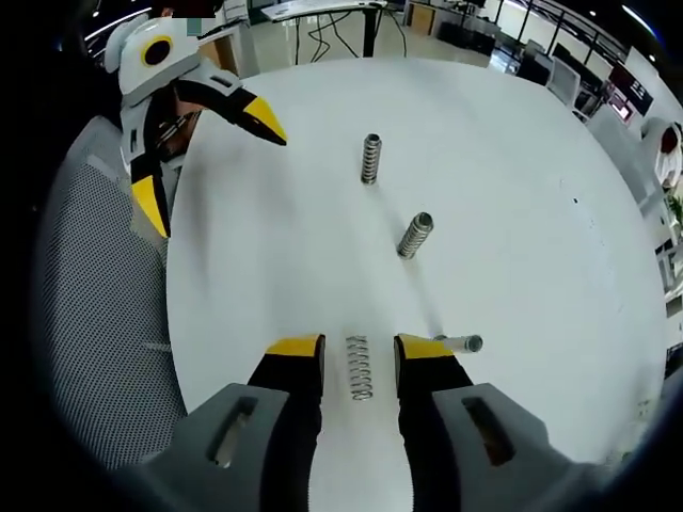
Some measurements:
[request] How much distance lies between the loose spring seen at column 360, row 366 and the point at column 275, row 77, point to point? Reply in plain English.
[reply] The segment joining the loose spring seen at column 360, row 366 and the point at column 275, row 77 has a length of 52.8 centimetres.
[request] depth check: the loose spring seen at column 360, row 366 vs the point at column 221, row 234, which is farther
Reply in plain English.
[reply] Of the loose spring seen at column 360, row 366 and the point at column 221, row 234, the camera is farther from the point at column 221, row 234.
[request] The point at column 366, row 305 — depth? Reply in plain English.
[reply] The camera sees the point at column 366, row 305 at a depth of 17.3 centimetres.
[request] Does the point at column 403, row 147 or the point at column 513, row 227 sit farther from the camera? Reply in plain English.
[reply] In terms of distance to the camera, between the point at column 403, row 147 and the point at column 513, row 227 the larger belongs to the point at column 403, row 147.
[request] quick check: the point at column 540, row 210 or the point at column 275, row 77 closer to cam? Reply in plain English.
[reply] Out of the point at column 540, row 210 and the point at column 275, row 77, closest to the camera is the point at column 540, row 210.
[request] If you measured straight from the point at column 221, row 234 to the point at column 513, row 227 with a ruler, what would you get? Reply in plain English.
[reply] In the real scene, the point at column 221, row 234 and the point at column 513, row 227 are separated by 31.9 centimetres, point to point.
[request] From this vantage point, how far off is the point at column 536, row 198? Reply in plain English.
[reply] The point at column 536, row 198 has a depth from the camera of 23.9 centimetres.
